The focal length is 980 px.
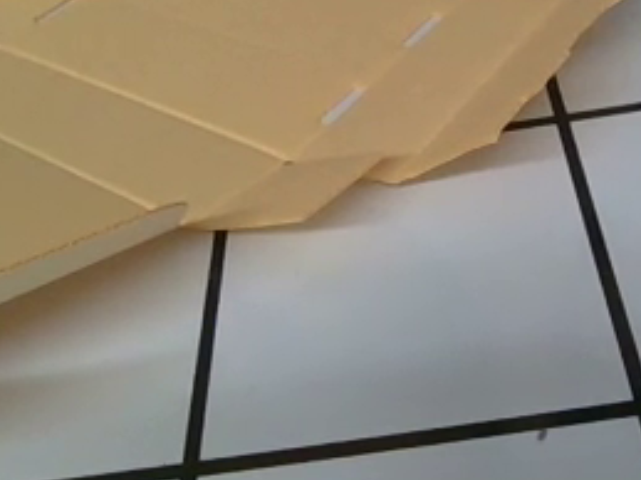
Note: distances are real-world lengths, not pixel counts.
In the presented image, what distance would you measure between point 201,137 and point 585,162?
0.386 feet

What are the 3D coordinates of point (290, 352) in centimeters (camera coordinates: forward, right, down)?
(24.1, -0.7, 2.6)

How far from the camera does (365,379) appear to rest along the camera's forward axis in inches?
9.09

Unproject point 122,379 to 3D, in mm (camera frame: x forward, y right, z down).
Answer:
(246, -47, 33)

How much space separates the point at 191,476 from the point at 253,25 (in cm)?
17.2

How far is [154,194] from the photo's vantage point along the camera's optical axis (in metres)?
0.292

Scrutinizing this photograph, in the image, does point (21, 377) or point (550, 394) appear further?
point (21, 377)

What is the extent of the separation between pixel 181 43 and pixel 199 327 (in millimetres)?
129

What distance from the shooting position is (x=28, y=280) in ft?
0.789

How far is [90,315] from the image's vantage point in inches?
10.37

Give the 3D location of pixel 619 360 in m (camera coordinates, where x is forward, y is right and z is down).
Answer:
(0.219, 0.067, 0.027)

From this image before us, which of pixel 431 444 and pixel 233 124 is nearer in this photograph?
pixel 431 444

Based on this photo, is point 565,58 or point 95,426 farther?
point 565,58

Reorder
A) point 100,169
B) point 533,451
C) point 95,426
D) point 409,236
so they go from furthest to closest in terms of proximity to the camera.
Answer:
point 100,169 > point 409,236 > point 95,426 > point 533,451

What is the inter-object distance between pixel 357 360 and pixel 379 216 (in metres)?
0.047

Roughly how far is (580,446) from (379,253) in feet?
0.248

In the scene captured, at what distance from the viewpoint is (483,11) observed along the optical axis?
311mm

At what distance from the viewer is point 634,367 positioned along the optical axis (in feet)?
0.710

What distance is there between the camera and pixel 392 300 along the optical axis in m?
0.246

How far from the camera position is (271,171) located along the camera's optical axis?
288mm

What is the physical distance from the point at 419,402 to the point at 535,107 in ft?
0.347

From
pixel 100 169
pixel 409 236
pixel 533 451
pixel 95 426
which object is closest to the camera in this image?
pixel 533 451

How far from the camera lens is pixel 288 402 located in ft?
0.759
